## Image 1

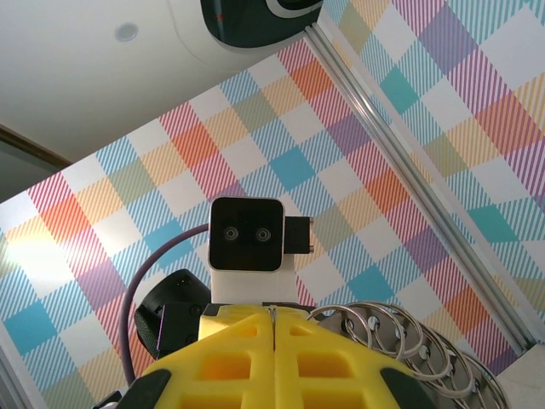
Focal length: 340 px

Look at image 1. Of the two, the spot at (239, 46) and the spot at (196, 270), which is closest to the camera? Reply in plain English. The spot at (239, 46) and the spot at (196, 270) differ in depth, and the closer of them is the spot at (196, 270).
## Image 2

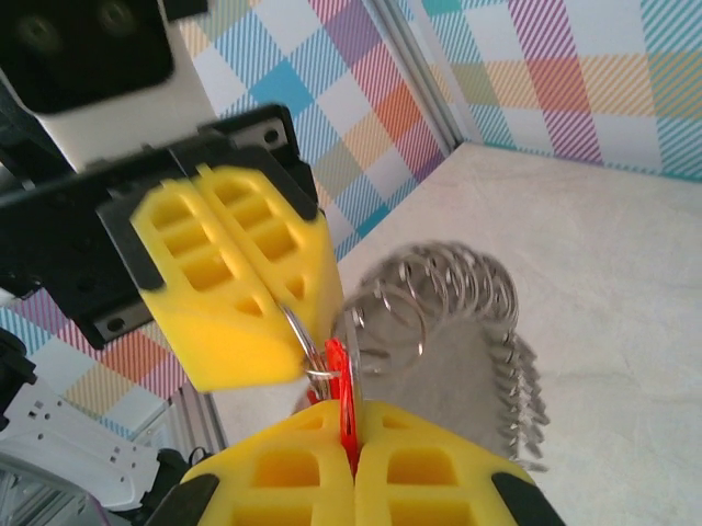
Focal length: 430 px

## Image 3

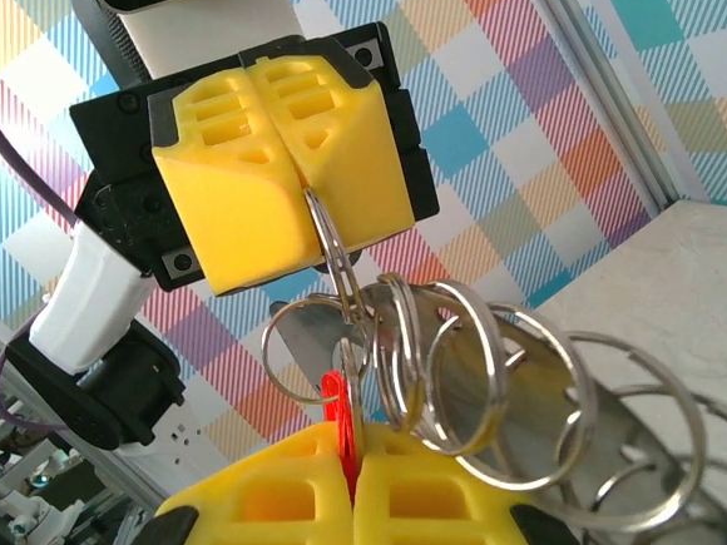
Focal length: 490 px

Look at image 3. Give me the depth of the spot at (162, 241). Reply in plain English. In camera coordinates, the spot at (162, 241) has a depth of 15.9 centimeters.
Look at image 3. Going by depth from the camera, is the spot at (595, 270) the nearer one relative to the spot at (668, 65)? No.
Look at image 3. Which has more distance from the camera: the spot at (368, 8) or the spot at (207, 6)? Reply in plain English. Between the spot at (207, 6) and the spot at (368, 8), the more distant from the lens is the spot at (368, 8).
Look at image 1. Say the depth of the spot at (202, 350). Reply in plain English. Measured from the camera, the spot at (202, 350) is 7.1 centimeters away.
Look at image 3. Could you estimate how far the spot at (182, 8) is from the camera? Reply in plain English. The distance between the lens and the spot at (182, 8) is 13.7 centimeters.
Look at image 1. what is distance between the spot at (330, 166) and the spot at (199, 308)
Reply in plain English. Between the spot at (330, 166) and the spot at (199, 308), the distance is 71.3 centimeters.
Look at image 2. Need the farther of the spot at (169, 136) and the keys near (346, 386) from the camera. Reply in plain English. For the spot at (169, 136) versus the keys near (346, 386), the deeper object is the spot at (169, 136).
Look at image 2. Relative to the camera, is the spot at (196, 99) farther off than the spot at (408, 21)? No.
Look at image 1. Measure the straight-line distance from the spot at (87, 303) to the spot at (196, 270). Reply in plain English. The direct distance between the spot at (87, 303) and the spot at (196, 270) works out to 25.3 centimeters.
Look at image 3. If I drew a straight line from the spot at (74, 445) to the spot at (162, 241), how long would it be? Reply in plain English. Taking depth into account, the spot at (74, 445) and the spot at (162, 241) are 66.1 centimeters apart.
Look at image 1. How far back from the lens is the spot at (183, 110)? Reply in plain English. The distance between the lens and the spot at (183, 110) is 83.8 centimeters.
